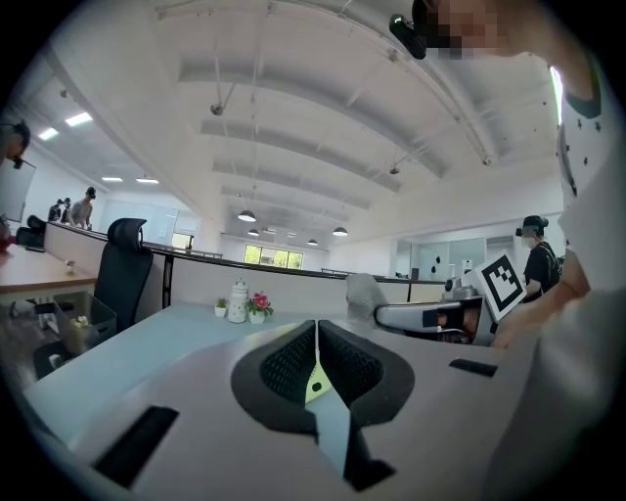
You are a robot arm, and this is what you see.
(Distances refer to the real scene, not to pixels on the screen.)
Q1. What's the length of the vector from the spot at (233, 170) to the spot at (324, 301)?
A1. 4710 millimeters.

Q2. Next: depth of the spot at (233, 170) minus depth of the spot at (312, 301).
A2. 2968 millimeters.

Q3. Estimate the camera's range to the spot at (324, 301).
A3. 911 millimeters.

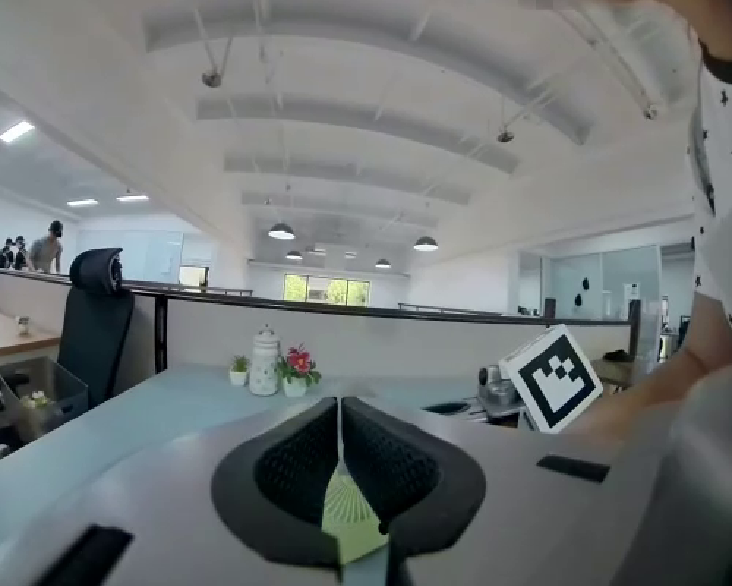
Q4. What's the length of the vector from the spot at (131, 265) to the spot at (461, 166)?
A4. 6980 millimeters.

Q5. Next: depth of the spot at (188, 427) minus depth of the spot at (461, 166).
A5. -3433 millimeters.

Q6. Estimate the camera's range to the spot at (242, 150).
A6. 3312 millimeters.

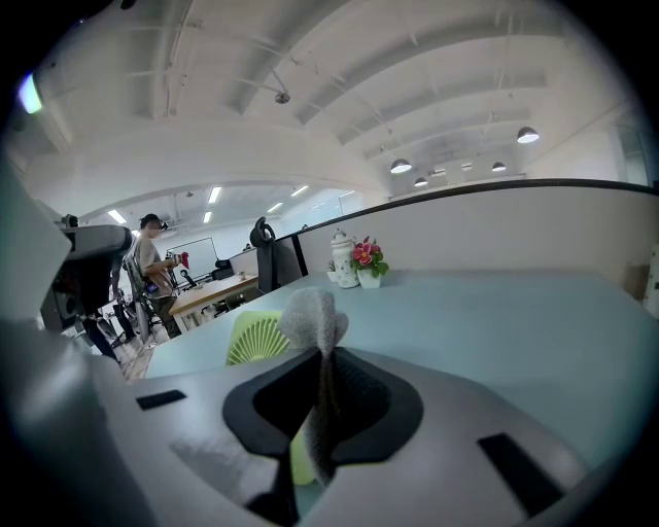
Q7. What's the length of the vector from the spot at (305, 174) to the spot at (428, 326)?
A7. 3465 millimeters.

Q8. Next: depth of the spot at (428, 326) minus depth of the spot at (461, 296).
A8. -45 millimeters.

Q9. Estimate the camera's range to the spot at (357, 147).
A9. 4058 millimeters.

